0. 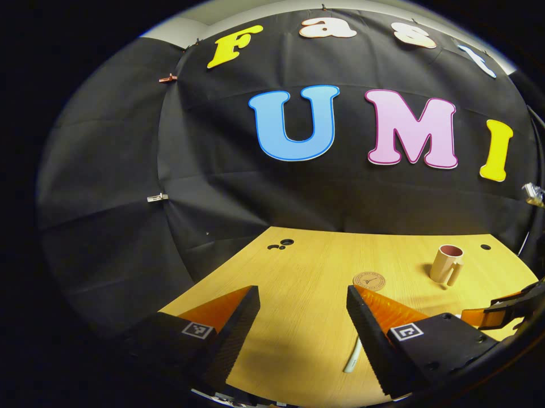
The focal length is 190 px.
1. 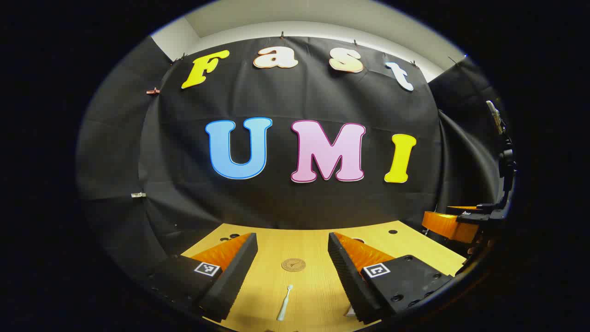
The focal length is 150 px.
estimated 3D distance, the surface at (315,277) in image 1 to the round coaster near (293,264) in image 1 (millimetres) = 106
